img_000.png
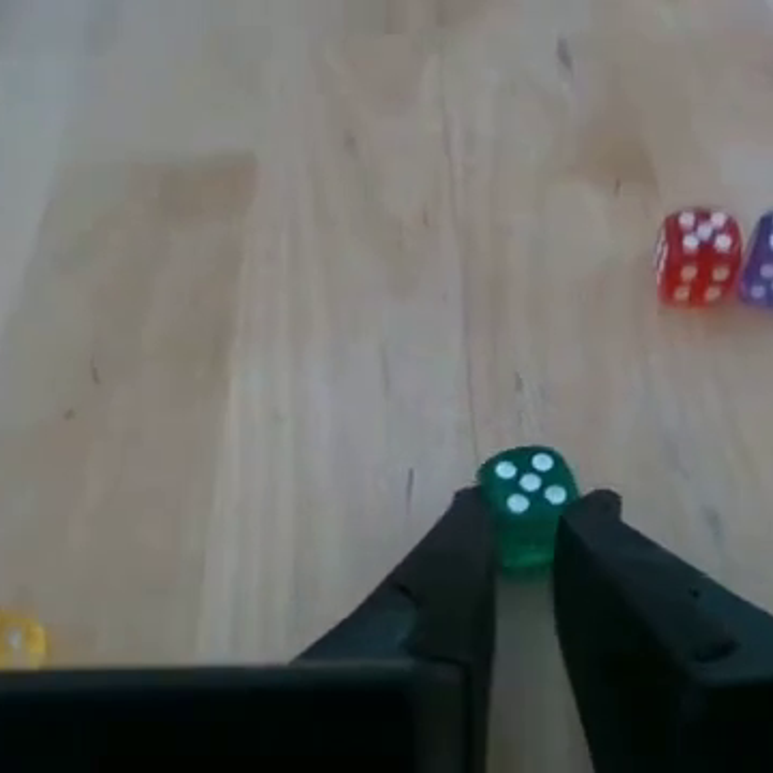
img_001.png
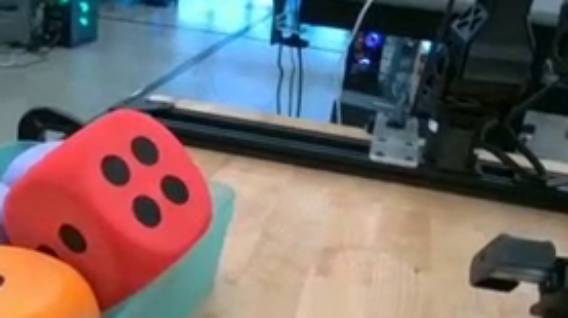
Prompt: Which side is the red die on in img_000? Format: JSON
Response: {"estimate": "right"}

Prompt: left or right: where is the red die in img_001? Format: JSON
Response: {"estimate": "left"}

